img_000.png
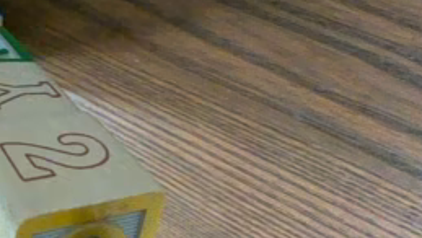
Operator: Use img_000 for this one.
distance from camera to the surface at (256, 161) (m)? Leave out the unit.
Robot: 0.150
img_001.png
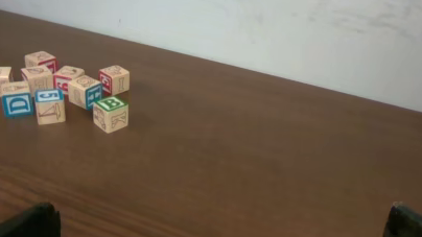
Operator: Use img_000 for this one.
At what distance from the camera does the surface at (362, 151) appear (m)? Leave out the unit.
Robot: 0.138
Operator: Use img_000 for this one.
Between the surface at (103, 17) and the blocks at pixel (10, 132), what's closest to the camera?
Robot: blocks at pixel (10, 132)
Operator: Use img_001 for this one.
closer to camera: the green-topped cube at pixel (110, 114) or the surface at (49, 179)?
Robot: surface at (49, 179)
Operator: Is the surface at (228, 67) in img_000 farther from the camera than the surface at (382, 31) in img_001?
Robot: no
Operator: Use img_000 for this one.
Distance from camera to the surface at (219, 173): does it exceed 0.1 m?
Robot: yes
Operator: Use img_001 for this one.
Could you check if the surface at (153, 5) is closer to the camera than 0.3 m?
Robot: no
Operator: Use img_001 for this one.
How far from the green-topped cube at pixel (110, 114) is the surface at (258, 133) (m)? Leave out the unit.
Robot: 0.192
